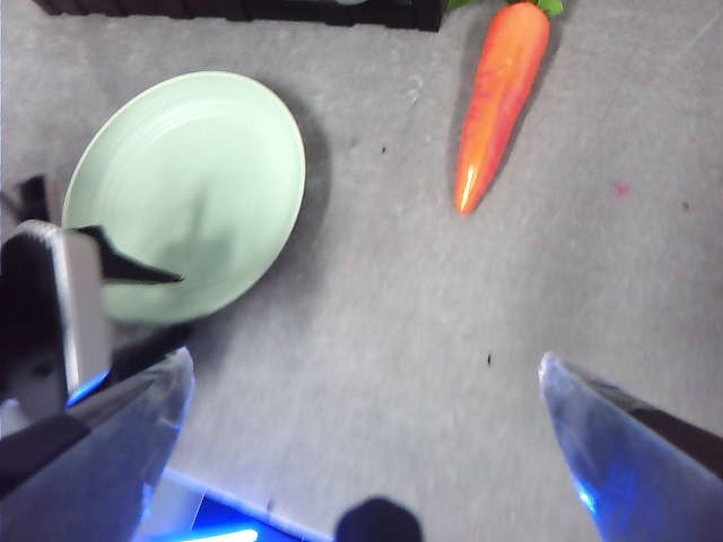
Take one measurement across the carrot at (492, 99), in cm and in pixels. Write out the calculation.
True size ≈ 3.4 cm
Edges: (473, 92), (521, 111)
Size in pixels = √((521 - 473)² + (111 - 92)²) = 52 px
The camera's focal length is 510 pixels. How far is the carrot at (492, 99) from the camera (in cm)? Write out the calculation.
Depth = focal length × true size / size in pixels = 510 × 3.4 / 52 = 33.3 cm
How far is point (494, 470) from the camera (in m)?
0.296
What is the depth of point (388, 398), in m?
0.322
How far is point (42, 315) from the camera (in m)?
0.219
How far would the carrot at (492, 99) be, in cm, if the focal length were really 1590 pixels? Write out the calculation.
Depth = focal length × true size / size in pixels = 1590 × 3.4 / 52 = 104.0 cm
